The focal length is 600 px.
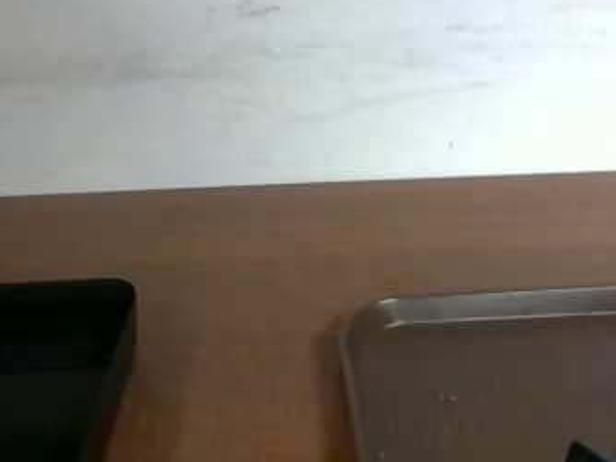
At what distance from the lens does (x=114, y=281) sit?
380 millimetres

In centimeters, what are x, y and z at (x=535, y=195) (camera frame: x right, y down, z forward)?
(21.5, -3.3, 59.2)

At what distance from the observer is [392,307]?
0.411m

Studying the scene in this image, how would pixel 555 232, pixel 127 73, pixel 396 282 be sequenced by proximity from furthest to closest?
pixel 127 73
pixel 555 232
pixel 396 282

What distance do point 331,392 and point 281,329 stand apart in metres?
0.070

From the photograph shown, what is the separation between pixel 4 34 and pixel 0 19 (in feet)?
0.043

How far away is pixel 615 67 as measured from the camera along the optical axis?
591 millimetres

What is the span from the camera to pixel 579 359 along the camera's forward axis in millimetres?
377

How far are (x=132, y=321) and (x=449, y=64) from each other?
39.2 centimetres

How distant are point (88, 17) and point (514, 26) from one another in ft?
1.285

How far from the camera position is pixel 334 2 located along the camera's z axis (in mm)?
557

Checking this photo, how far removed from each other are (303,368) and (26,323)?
18.6cm

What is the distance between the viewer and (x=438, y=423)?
0.330 metres

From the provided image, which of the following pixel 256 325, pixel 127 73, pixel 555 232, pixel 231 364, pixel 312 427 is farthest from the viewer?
pixel 127 73

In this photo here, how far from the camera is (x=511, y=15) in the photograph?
56.6cm

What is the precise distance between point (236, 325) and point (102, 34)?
32.3 cm

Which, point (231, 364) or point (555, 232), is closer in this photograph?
point (231, 364)

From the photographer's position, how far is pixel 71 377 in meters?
0.366

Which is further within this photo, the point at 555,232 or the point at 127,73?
the point at 127,73

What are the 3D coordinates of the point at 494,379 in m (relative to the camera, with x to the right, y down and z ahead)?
(0.110, 0.088, 0.360)

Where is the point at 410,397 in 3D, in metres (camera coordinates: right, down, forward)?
(0.059, 0.097, 0.348)

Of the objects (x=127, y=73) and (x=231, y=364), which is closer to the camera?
(x=231, y=364)

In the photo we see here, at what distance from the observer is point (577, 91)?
1.969 feet
